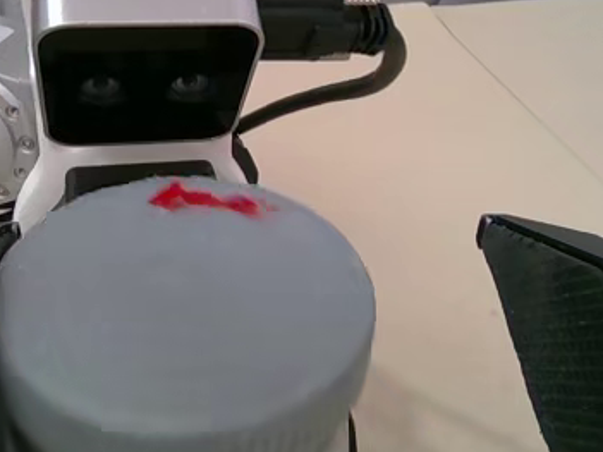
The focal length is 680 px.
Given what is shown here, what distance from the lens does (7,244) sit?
3.48 inches

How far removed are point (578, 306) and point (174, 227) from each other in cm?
4.9

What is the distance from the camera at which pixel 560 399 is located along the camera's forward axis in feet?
0.29

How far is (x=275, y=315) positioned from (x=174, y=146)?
0.257ft

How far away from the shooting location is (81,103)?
0.418 feet

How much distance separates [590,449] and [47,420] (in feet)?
0.20

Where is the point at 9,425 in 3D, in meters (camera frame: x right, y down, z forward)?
(-0.034, 0.023, 0.076)

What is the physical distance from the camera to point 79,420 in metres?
0.07

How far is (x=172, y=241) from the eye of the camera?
0.09m

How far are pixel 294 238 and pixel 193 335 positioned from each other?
0.069 feet

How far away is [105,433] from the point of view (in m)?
0.07

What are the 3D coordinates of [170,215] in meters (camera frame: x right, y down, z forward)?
(-0.018, -0.001, 0.090)

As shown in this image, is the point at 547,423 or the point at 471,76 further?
the point at 471,76

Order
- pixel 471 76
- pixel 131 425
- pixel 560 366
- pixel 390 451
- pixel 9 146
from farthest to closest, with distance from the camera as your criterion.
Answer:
pixel 471 76
pixel 390 451
pixel 9 146
pixel 560 366
pixel 131 425

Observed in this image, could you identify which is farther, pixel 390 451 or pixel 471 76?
pixel 471 76

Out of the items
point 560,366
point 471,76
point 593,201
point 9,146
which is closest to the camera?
point 560,366

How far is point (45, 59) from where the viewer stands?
11.2cm

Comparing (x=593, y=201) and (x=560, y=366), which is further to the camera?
(x=593, y=201)

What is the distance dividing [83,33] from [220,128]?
4.3 cm

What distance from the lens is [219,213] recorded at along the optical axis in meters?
0.09

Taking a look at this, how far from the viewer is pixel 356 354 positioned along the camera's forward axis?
78mm

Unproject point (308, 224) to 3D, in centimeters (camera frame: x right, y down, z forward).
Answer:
(0.1, 0.0, 9.2)

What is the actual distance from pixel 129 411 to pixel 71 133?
83mm
